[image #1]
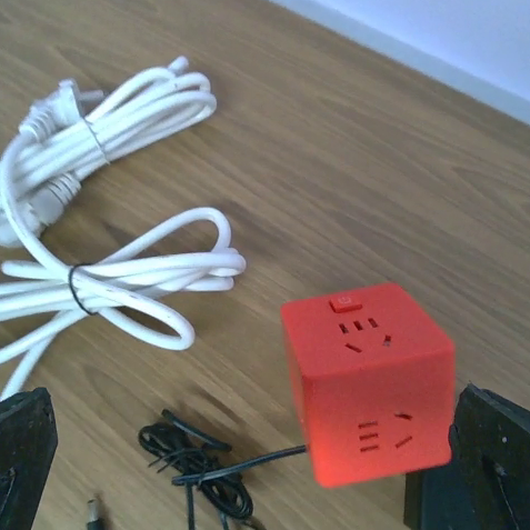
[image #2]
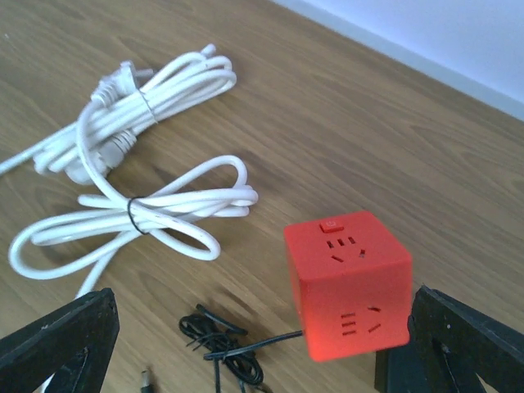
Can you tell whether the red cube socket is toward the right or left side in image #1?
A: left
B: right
B

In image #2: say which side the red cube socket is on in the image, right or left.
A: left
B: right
B

